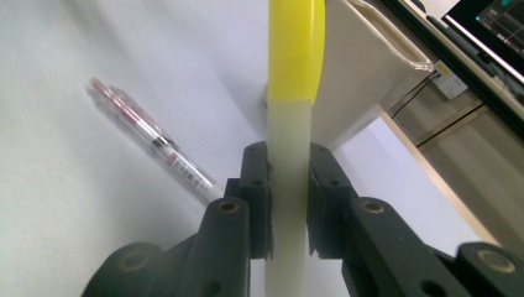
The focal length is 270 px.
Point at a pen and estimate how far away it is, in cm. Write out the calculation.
Location: (122, 107)
Edge pixels: (149, 145), (163, 131)
Apparent size = sqrt((163 - 149)^2 + (145 - 131)^2) = 20 px
Real size: about 1.1 cm
Distance = focal length * real size / apparent size = 270 * 1.1 / 20 = 14.8 cm
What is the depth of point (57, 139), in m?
0.135
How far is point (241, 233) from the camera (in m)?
0.060
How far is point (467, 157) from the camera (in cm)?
124.9
